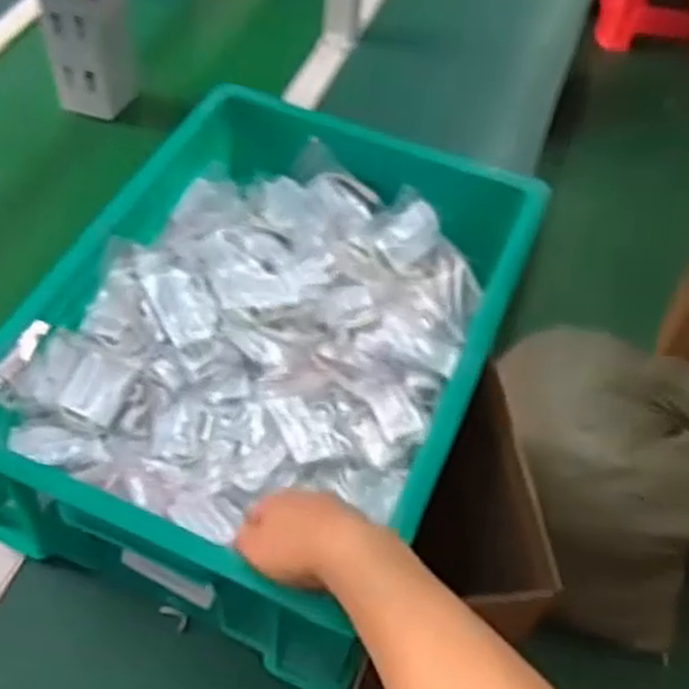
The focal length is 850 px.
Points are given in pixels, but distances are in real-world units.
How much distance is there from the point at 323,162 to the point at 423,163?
0.106 meters

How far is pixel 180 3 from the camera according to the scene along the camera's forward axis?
5.020 ft

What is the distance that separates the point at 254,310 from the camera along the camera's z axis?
77.8cm

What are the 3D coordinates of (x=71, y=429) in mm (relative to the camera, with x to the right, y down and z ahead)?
(-212, 66, 652)

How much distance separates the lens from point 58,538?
718 millimetres

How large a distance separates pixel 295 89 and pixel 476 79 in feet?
1.686

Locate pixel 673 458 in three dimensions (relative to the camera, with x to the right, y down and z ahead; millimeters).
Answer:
(517, 179, 1372)

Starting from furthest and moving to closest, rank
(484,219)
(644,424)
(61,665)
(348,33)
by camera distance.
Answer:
(644,424) → (348,33) → (484,219) → (61,665)

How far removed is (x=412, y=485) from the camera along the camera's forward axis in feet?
2.013

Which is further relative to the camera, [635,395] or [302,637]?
[635,395]

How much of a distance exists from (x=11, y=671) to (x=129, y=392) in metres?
0.237

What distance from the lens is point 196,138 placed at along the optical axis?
0.845 meters

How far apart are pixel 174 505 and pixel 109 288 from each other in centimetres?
20.5

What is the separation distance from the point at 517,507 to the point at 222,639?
47.0cm

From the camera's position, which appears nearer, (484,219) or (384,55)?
(484,219)

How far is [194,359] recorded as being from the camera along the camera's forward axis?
0.731m

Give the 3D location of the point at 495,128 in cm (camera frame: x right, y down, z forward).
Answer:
(28.2, -40.5, 161.5)

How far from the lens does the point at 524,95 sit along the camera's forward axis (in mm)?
1606

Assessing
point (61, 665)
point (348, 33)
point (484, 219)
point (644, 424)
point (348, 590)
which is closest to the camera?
point (348, 590)

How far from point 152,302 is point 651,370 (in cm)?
102.8

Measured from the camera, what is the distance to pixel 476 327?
72.0 cm

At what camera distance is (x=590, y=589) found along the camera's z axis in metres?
1.369
